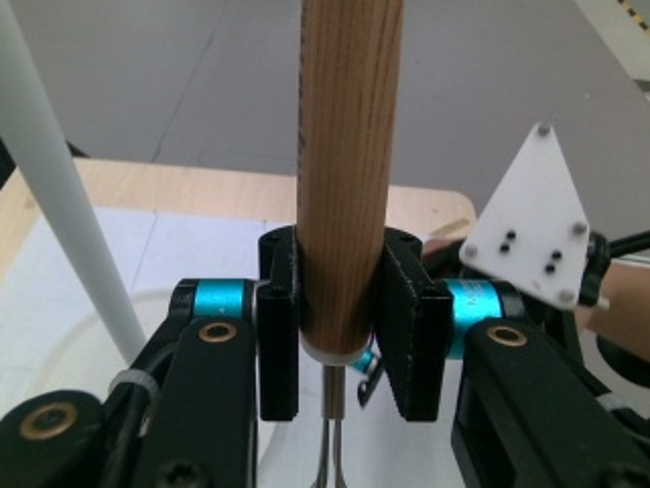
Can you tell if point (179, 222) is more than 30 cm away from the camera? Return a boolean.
true
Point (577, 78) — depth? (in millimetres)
2115 mm
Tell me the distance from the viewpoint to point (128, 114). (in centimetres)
151.3 cm
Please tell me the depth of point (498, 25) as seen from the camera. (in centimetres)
237.7 cm
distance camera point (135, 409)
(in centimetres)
6.1 cm
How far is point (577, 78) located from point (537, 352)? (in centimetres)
246.7 cm
